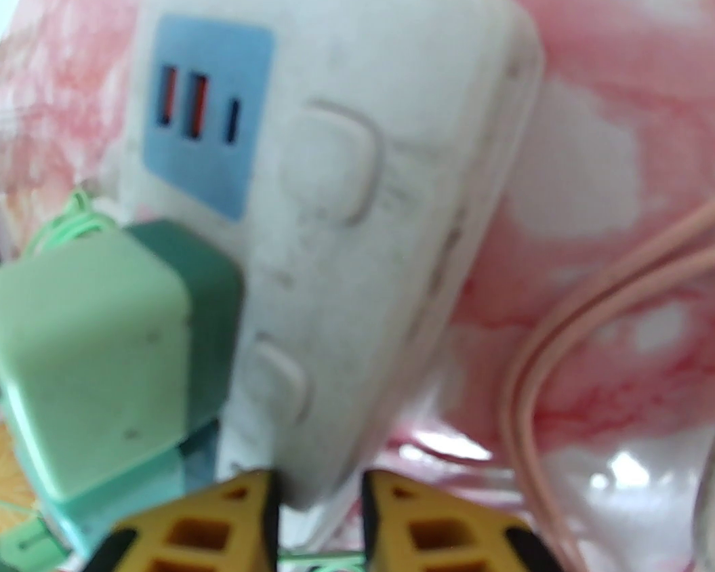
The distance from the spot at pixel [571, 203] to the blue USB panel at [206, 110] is 2.6 inches.
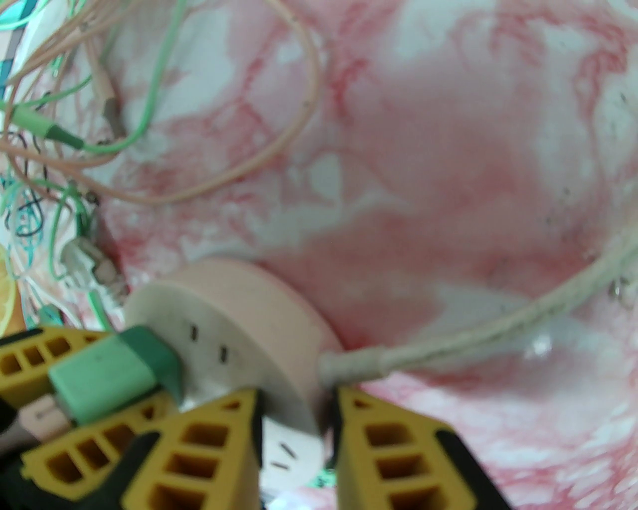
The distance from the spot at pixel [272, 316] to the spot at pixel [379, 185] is 1.9 inches.
